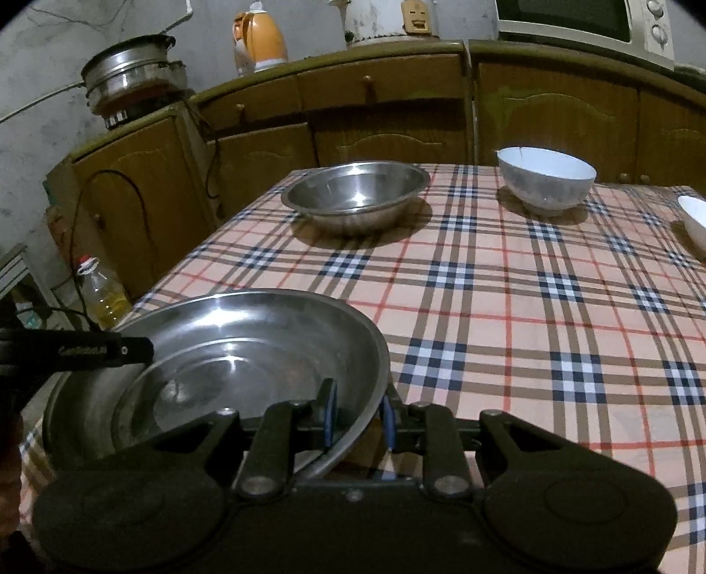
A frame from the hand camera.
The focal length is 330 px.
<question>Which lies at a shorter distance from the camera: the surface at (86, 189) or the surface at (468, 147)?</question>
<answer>surface at (468, 147)</answer>
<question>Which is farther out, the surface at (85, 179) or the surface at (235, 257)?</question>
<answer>surface at (85, 179)</answer>
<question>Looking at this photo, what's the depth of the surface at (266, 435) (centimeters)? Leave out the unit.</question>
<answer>7.3</answer>
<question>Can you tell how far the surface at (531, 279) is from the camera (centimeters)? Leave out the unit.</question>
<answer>26.9</answer>
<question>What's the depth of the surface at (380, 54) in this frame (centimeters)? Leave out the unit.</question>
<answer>59.6</answer>
